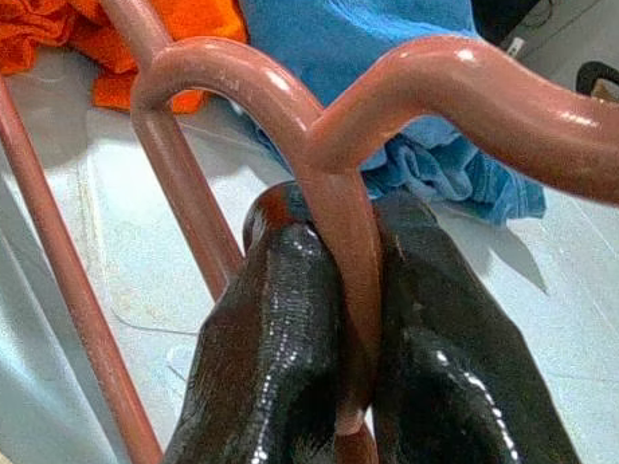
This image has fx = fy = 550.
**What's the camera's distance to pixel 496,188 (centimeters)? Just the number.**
33

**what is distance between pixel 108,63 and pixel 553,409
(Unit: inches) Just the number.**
9

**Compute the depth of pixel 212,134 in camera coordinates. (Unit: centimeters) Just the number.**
25

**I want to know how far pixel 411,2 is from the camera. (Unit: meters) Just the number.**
0.28

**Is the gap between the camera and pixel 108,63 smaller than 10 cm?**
No.

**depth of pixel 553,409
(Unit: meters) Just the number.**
0.06

